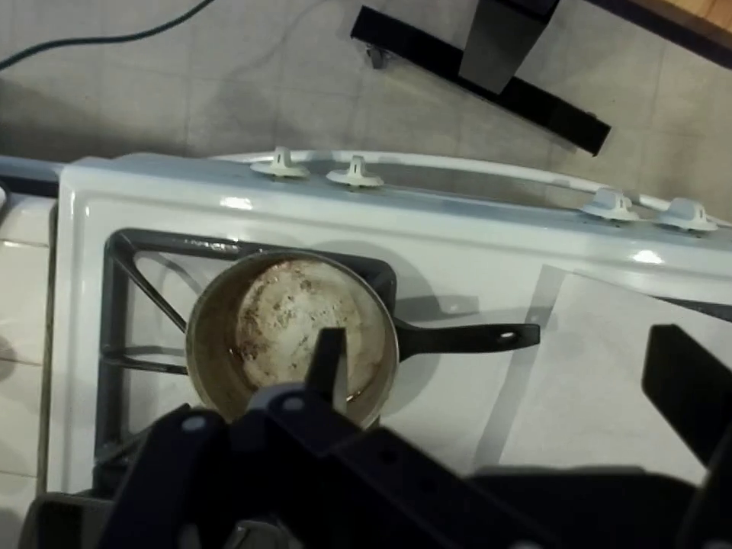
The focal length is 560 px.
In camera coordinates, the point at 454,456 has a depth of 52 cm.
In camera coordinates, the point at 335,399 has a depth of 13 cm.
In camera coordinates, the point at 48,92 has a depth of 148 cm.
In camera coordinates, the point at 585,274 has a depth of 47 cm.
